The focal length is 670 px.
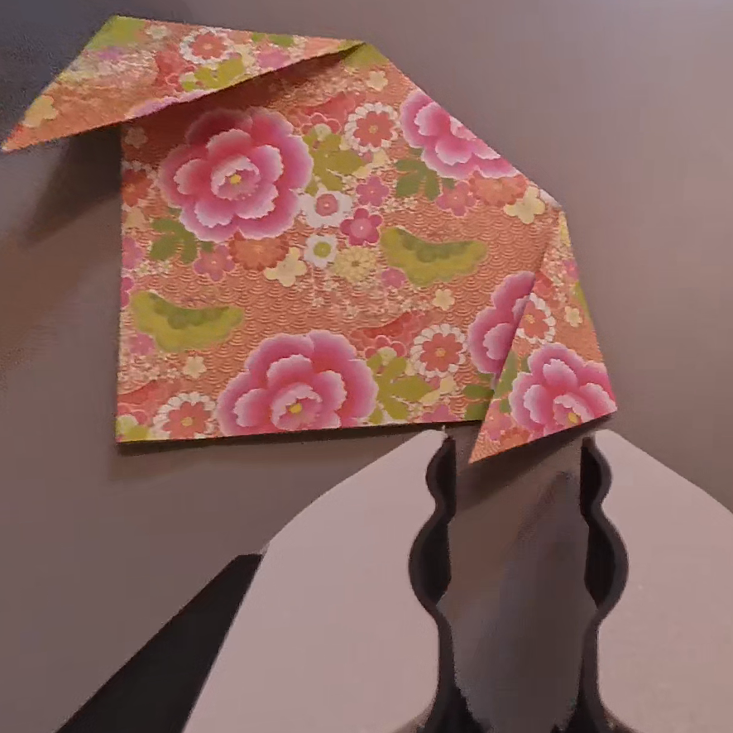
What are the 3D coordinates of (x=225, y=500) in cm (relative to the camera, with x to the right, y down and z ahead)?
(-3.0, 3.1, 15.8)

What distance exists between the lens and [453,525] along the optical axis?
0.485 ft

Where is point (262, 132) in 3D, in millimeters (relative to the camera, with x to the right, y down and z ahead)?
(-21, -53, 181)

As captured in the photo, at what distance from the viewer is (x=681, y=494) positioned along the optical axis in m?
0.097

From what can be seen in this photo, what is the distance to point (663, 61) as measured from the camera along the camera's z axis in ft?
0.565

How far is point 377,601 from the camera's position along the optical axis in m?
0.084

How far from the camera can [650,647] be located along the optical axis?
0.069 m

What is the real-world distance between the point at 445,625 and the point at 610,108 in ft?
0.469

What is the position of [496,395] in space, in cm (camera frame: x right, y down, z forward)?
(3.0, 0.7, 14.7)

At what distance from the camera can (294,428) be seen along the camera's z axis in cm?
15.9

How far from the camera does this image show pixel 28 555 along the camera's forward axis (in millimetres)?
161

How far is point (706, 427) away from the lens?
5.67 inches

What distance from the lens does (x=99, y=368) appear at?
17.1 cm
